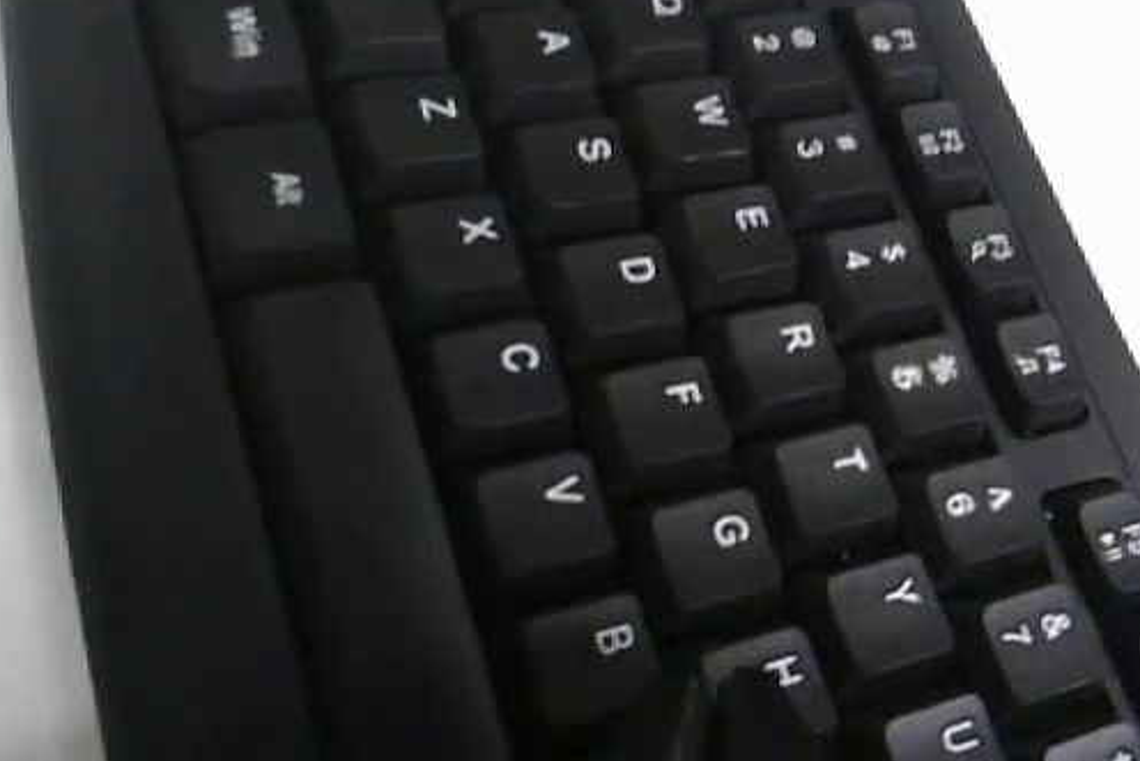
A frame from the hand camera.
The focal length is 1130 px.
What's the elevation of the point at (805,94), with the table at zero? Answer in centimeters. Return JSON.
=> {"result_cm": 2.0}
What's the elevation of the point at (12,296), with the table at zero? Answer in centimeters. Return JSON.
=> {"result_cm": 0.0}
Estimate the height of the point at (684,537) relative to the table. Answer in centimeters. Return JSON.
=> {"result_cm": 2.1}
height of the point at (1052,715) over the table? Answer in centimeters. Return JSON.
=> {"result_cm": 2.1}
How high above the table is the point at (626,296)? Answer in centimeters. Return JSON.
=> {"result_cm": 2.0}
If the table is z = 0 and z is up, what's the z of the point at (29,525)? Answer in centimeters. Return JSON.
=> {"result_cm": 0.0}
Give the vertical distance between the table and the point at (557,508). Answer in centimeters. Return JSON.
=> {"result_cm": 2.0}
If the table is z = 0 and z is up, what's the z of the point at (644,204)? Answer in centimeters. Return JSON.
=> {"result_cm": 1.8}
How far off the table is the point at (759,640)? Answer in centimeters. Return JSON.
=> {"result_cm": 2.2}
